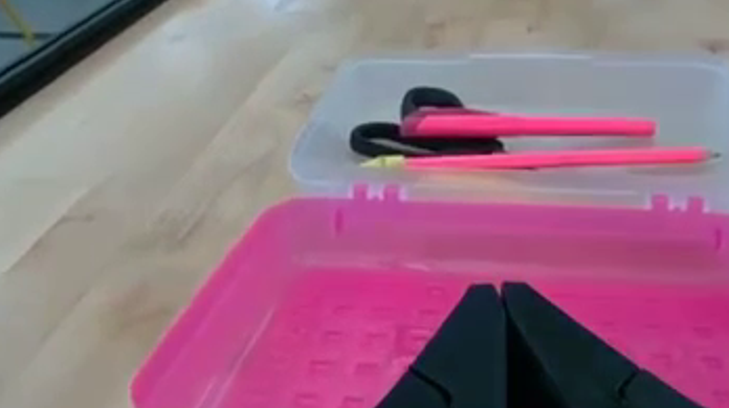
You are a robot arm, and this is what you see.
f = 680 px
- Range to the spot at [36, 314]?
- 30.6 cm
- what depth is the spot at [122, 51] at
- 54.6 cm
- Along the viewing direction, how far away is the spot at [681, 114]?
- 35.9 cm
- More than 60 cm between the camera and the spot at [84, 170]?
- no
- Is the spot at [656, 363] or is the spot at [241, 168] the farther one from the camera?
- the spot at [241, 168]
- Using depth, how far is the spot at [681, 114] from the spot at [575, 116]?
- 5.9 cm
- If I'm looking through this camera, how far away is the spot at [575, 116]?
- 38.4 cm
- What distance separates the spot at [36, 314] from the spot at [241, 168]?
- 12.6 cm
